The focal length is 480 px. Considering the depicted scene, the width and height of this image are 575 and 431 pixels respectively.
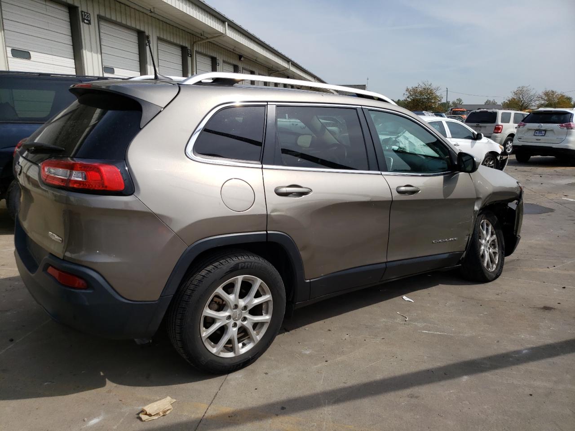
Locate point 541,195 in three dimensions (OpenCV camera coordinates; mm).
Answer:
(5626, -453, 10594)

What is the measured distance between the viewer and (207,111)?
282 cm

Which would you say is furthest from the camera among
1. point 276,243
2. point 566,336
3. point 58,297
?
point 566,336

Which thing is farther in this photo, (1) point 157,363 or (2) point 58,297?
(1) point 157,363

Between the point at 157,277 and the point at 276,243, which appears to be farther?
the point at 276,243

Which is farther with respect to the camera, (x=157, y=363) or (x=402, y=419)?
(x=157, y=363)

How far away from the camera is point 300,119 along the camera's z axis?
3285 mm

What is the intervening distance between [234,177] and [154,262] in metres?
0.67

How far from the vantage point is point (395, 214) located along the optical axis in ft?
12.1

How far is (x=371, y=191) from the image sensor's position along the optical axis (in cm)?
348

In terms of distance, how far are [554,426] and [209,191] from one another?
7.38 feet

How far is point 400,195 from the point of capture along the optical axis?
12.1 ft

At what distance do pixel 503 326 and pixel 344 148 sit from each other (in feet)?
6.28

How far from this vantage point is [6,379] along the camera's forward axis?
112 inches

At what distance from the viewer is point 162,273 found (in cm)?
257

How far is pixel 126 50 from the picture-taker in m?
12.2

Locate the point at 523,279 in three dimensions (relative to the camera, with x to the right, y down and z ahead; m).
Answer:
(2.44, 0.67, 4.93)

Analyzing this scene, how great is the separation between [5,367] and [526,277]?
4.73 meters

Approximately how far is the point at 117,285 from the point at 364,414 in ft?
4.92

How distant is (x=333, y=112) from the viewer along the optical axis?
3514 millimetres

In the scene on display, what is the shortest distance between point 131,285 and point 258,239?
2.56ft

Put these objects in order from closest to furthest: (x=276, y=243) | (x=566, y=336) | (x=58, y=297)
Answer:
(x=58, y=297) → (x=276, y=243) → (x=566, y=336)

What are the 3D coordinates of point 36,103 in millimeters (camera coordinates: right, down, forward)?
(-3222, -1443, 6121)
